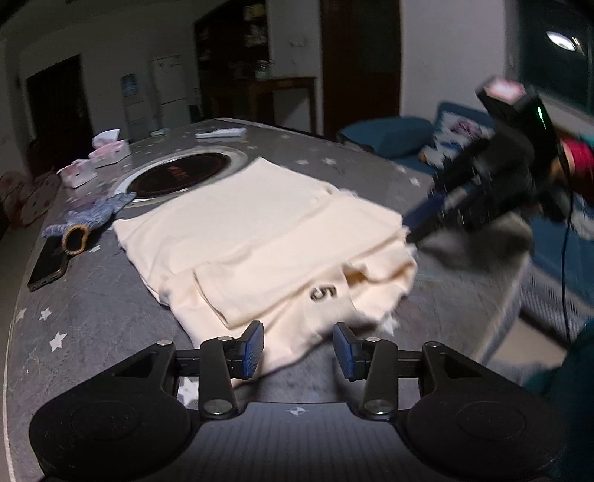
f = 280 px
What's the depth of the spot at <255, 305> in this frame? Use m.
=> 0.210
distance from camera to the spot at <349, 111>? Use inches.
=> 90.7
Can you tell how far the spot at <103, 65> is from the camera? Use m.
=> 2.744
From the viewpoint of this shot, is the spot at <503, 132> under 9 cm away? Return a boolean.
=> false
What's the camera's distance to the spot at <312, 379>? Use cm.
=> 17.8
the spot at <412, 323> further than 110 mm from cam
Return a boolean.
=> true
